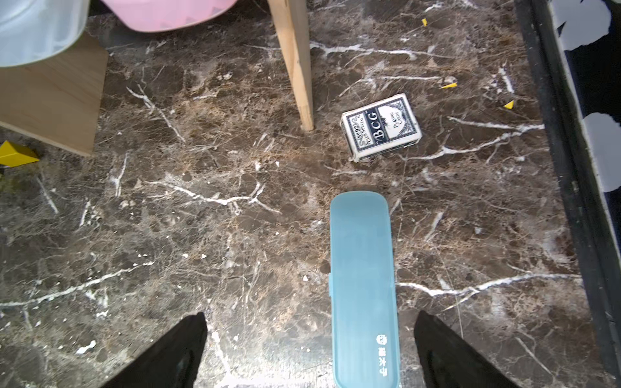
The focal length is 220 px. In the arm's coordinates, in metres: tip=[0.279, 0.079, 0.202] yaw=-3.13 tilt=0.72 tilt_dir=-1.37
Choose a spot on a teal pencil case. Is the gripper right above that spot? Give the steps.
Teal pencil case: pixel (363, 286)
Spot straight below the gripper: (332, 281)
Offset right in the picture ≈ 0.036 m
Offset up in the picture ≈ -0.003 m
Picture right, in the arm's axes = (cos(yaw), sin(yaw)) = (cos(-3.13), sin(-3.13)) = (-1.000, -0.012)
Picture up, in the arm's axes = (-sin(yaw), cos(yaw)) = (0.012, -1.000)
Move = offset right × picture right + offset up × picture up = 0.036 × (-1.000, -0.012) + (-0.003) × (0.012, -1.000) = (-0.036, 0.003) m
Goal = tip + move = (0.279, 0.079) + (-0.036, 0.003) = (0.243, 0.082) m
Distance to move = √((-0.036)² + 0.003²) = 0.036 m
Lined up (within 0.02 m)? 0.036 ≥ 0.02, so no
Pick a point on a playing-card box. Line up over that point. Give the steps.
Playing-card box: pixel (380, 126)
Spot straight below the gripper: (332, 281)
Offset right in the picture ≈ 0.069 m
Offset up in the picture ≈ 0.188 m
Picture right, in the arm's axes = (cos(yaw), sin(yaw)) = (cos(-3.13), sin(-3.13)) = (-1.000, -0.012)
Picture up, in the arm's axes = (-sin(yaw), cos(yaw)) = (0.012, -1.000)
Move = offset right × picture right + offset up × picture up = 0.069 × (-1.000, -0.012) + 0.188 × (0.012, -1.000) = (-0.067, -0.189) m
Goal = tip + move = (0.279, 0.079) + (-0.067, -0.189) = (0.212, -0.110) m
Distance to move = √((-0.067)² + (-0.189)²) = 0.201 m
Lined up already (within 0.02 m)? 0.201 ≥ 0.02, so no
